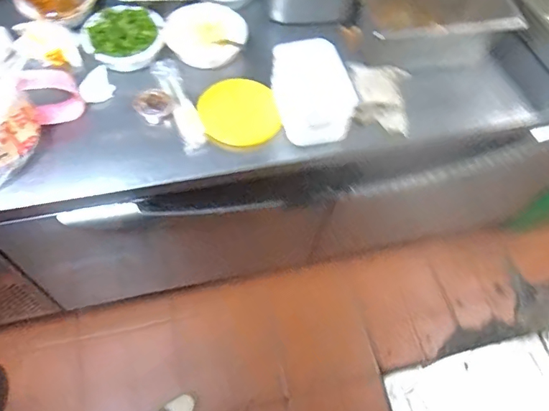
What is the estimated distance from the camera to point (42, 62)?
99.8 centimetres

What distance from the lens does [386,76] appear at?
101.5cm

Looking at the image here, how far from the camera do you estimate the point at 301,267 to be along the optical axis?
1.60 metres

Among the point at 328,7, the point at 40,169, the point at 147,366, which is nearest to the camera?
the point at 40,169

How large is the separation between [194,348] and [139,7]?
3.451ft

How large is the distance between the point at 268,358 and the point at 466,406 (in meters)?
0.62

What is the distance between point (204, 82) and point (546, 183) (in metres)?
1.10

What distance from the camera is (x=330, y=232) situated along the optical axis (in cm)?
158.6

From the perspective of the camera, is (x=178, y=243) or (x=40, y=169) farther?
(x=178, y=243)

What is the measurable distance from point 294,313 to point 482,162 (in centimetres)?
78.0

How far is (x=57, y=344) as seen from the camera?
59.18 inches

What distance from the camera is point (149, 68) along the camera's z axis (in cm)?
100.5

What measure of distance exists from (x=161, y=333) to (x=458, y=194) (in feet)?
3.49

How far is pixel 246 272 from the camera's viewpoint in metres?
1.56

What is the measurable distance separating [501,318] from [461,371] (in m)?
0.22

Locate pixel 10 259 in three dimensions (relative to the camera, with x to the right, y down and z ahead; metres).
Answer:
(-0.583, 0.116, 1.036)

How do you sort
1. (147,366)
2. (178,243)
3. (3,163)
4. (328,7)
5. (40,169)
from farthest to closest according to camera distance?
(147,366) → (178,243) → (328,7) → (40,169) → (3,163)

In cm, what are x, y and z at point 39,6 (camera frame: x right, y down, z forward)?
(-52.7, -44.7, 100.7)

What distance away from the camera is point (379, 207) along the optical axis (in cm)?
158.7

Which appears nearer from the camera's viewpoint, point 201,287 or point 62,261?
point 62,261

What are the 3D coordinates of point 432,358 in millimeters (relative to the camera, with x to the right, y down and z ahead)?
(504, 485, 1587)

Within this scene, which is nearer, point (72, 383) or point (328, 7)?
point (328, 7)

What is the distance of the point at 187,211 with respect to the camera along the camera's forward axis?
947 millimetres
